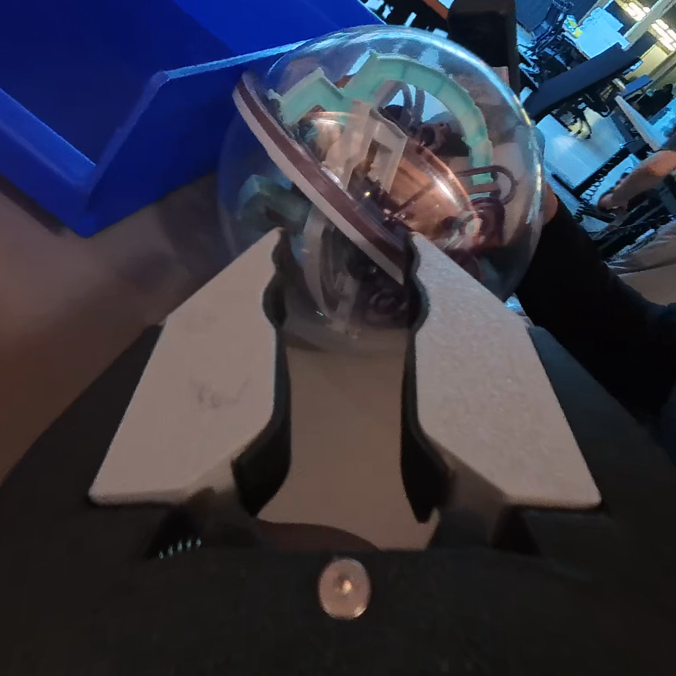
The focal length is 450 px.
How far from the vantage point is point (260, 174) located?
15.5 cm

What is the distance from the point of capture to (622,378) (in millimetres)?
459

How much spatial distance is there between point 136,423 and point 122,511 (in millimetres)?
15

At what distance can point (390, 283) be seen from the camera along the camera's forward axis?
0.498 ft

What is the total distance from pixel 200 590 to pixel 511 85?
374mm

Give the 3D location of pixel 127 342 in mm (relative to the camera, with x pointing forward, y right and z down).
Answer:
(202, -92, -1)

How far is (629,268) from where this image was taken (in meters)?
1.271

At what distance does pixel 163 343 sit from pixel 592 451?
7.8cm

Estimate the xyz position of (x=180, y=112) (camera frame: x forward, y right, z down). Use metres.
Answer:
(0.173, -0.064, -0.094)

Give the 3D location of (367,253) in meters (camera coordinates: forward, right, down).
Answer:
(0.147, 0.010, -0.030)

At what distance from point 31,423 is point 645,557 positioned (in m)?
0.184

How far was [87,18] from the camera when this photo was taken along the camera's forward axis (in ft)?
0.966

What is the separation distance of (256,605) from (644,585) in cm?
4.6

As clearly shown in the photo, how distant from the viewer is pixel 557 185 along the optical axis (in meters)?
3.704

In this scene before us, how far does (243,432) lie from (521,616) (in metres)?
0.044

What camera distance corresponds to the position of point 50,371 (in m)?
0.180

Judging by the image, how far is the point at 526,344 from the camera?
3.49 inches

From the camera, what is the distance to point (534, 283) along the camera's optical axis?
1.405 feet
